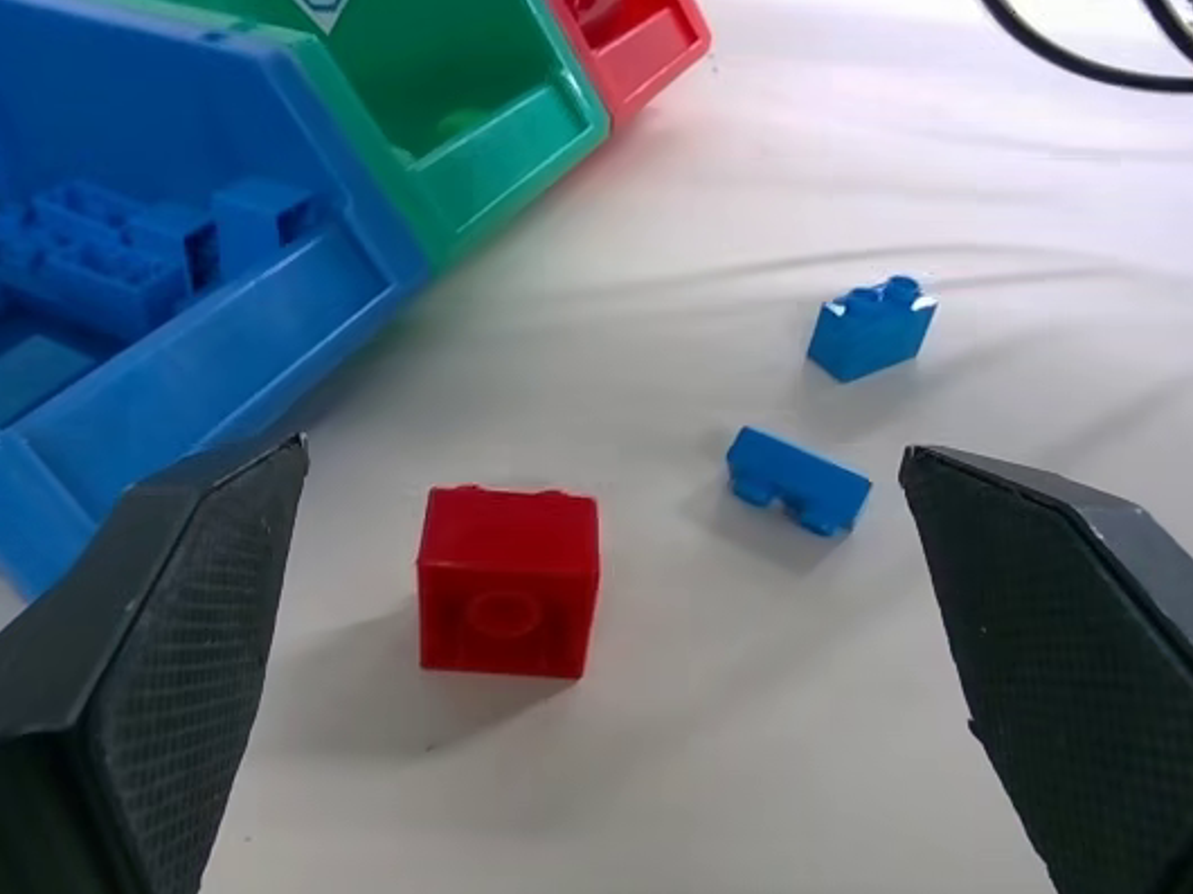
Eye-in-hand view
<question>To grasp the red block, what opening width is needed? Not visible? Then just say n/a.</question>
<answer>~3.1 cm</answer>
